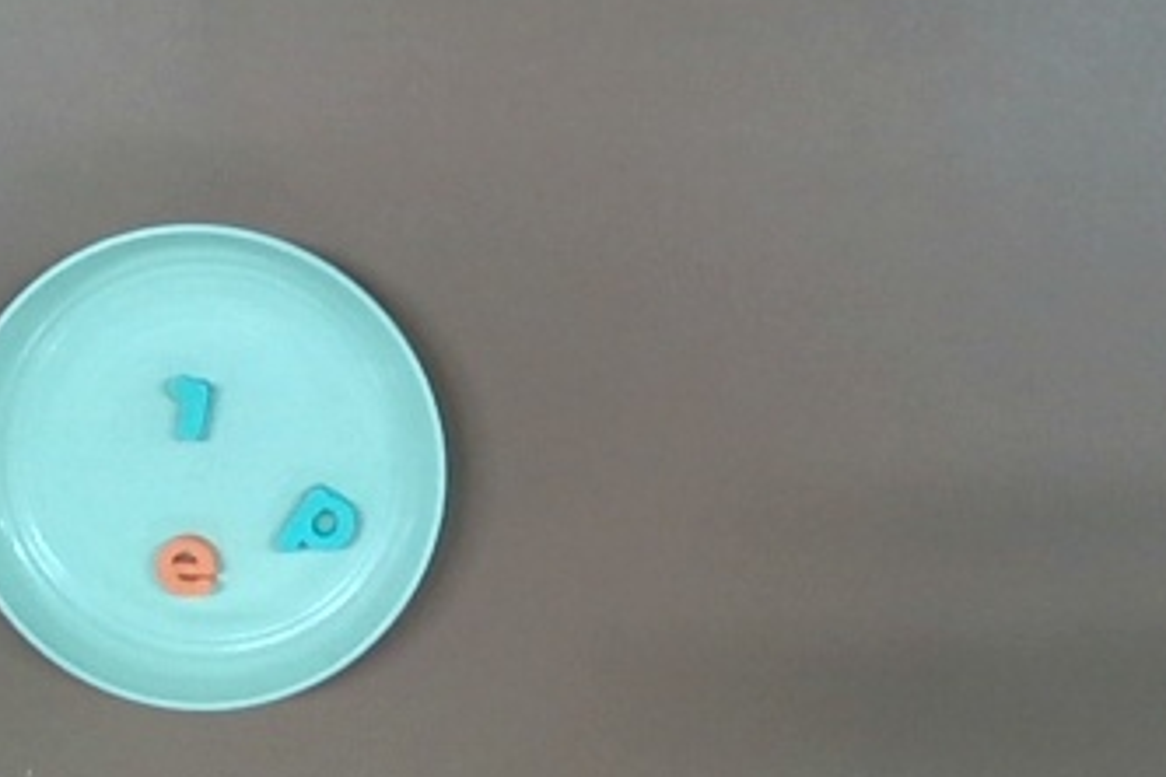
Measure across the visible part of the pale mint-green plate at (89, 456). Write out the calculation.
Actual span ≈ 19.9 cm
Edge pixels: (197, 225), (197, 708)
Apparent span = 708 - 225 = 483 px
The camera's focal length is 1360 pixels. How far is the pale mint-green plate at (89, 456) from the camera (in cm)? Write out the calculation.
Distance from the camera = focal length · actual span / apparent span = 1360 · 19.9 / 483 = 56.0 cm
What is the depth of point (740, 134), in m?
0.549
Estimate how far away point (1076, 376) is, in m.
0.559
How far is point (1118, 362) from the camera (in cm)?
55.8
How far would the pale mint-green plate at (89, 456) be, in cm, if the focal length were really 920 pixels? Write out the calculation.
Distance from the camera = focal length · actual span / apparent span = 920 · 19.9 / 483 = 37.9 cm
